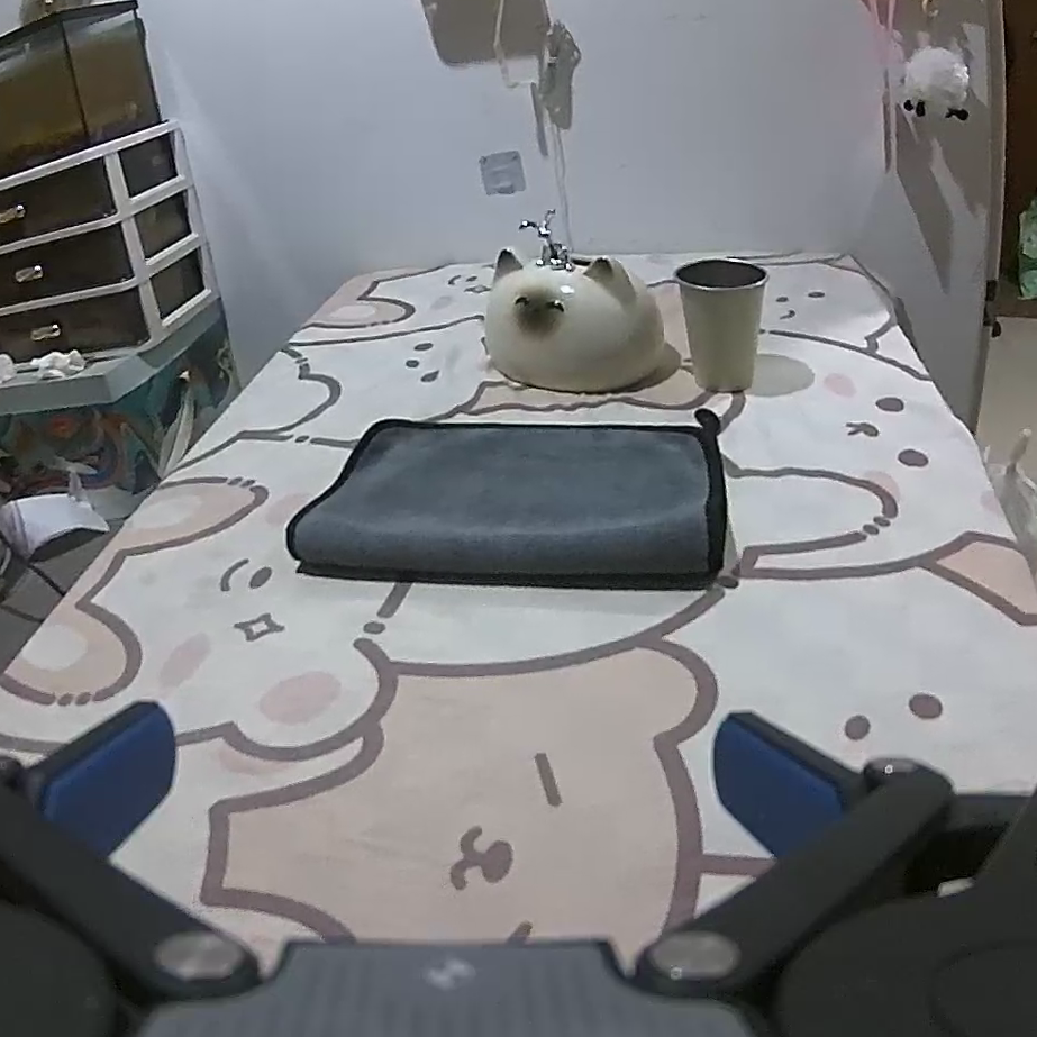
Which is bigger in real life, the white cat-shaped ceramic or the metal cup?
The white cat-shaped ceramic

Assuming the camera doesn't move, which way should the metal cup be pushed sideways so it sits in the horizontal centre of the image?
Left

